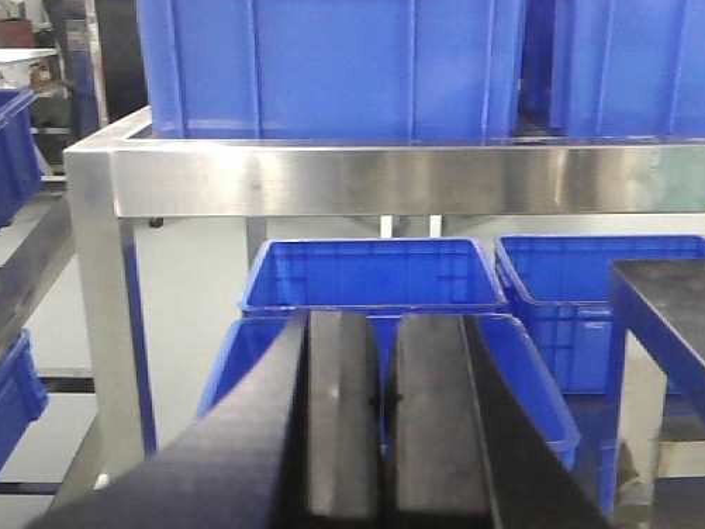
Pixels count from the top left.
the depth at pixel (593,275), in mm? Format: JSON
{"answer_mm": 1452}

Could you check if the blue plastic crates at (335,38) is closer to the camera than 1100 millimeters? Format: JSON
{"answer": true}

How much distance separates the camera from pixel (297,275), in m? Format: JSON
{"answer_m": 1.360}

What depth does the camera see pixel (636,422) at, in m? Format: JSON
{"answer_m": 0.629}

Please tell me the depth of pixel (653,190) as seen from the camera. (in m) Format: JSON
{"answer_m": 0.577}

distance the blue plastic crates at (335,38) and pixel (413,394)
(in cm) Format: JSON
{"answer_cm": 53.3}

